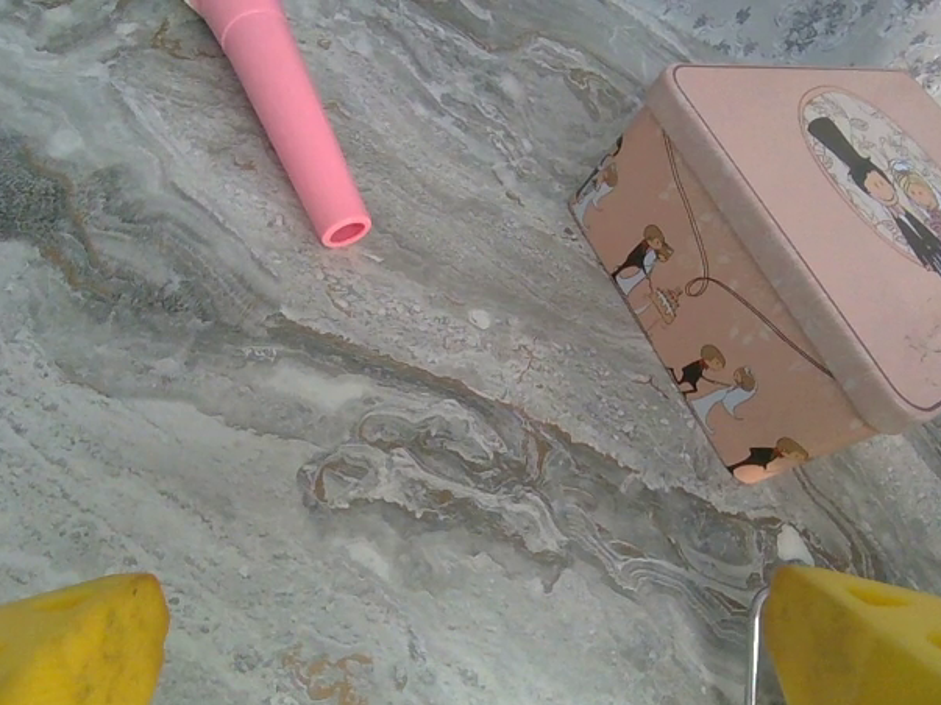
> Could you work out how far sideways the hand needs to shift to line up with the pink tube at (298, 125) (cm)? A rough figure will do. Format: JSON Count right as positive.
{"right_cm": -7}
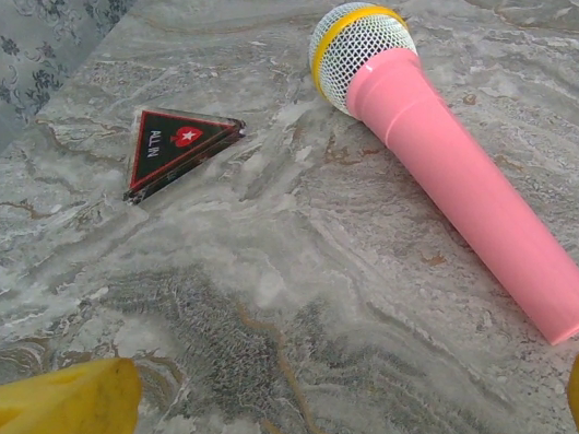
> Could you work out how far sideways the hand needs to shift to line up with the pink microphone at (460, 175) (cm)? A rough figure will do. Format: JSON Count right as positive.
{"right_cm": 4}
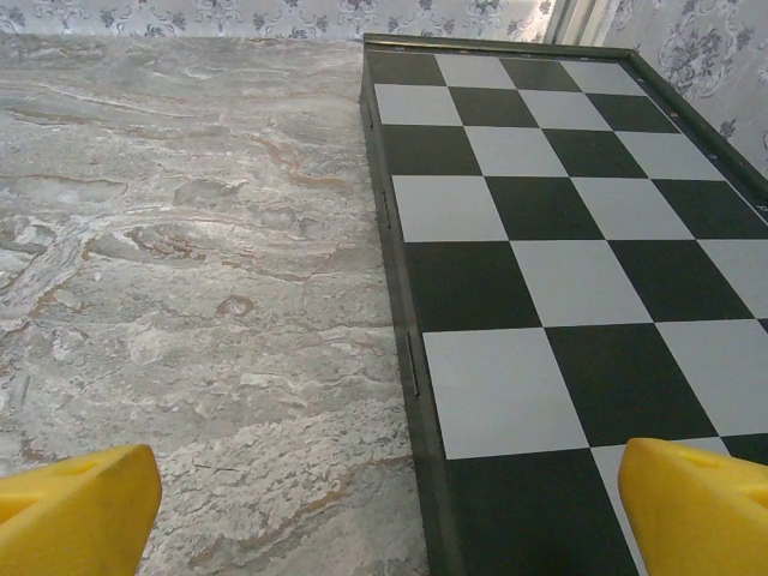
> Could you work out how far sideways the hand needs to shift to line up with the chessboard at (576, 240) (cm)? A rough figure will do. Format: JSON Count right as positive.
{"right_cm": 7}
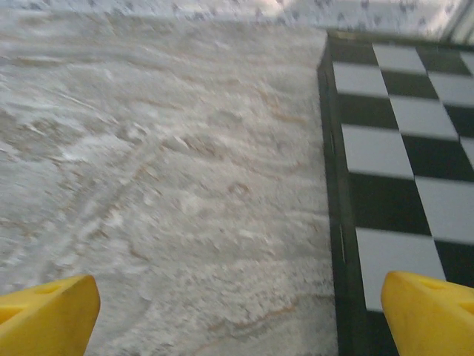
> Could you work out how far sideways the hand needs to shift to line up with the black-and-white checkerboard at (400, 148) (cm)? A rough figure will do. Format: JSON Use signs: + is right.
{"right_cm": 10}
